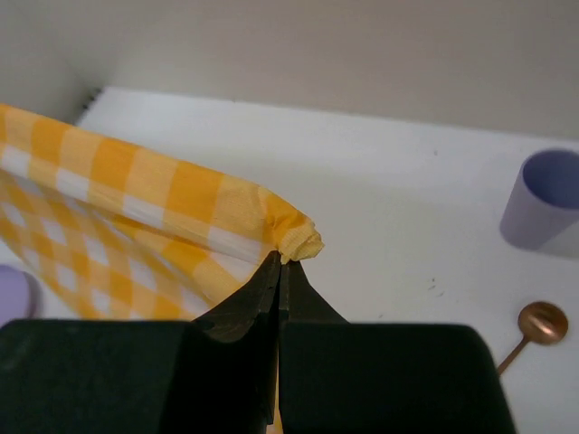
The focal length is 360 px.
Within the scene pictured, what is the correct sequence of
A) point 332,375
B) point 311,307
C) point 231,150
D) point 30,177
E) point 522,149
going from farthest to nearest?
1. point 231,150
2. point 522,149
3. point 30,177
4. point 311,307
5. point 332,375

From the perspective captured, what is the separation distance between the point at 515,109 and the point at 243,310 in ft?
1.969

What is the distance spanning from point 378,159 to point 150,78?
0.525 m

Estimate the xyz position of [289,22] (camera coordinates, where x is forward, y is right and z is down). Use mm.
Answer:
(535, -13, -292)

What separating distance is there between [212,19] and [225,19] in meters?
0.026

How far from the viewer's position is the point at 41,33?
0.752 metres

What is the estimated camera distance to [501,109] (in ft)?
1.793

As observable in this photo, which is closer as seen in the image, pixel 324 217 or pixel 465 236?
pixel 465 236

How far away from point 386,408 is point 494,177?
0.601 meters

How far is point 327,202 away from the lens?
22.75 inches

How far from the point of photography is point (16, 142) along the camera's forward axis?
8.02 inches

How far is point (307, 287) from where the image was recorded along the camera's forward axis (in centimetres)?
10.1

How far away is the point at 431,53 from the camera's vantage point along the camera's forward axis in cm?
50.5

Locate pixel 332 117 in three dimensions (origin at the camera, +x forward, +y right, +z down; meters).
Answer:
(0.668, 0.066, -0.183)

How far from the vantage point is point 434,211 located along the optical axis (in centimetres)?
53.7

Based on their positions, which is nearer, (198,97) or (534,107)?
(534,107)

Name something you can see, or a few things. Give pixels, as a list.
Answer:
- lilac cup [548,203]

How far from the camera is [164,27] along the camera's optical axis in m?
0.626
